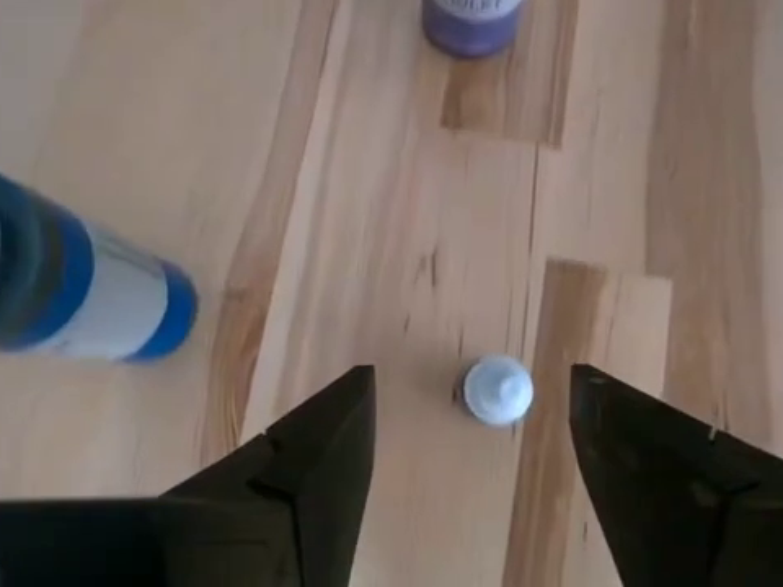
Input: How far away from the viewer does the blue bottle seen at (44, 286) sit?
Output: 10.0 cm
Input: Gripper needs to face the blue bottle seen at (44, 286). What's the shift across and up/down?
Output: 8.4 cm to the left / 2.2 cm up
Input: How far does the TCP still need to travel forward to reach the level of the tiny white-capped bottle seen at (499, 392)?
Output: 1.9 cm
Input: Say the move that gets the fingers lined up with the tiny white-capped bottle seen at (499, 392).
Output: 0.7 cm to the right / 1.3 cm down
